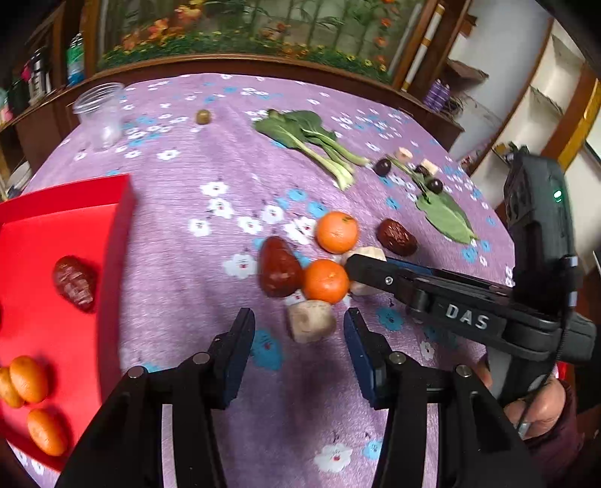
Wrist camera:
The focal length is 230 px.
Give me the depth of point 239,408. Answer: 11.4 cm, roughly.
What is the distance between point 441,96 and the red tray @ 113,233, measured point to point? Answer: approx 168.7 cm
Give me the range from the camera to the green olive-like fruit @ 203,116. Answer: Around 27.5 cm.
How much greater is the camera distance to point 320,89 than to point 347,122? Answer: Something like 9.1 cm.
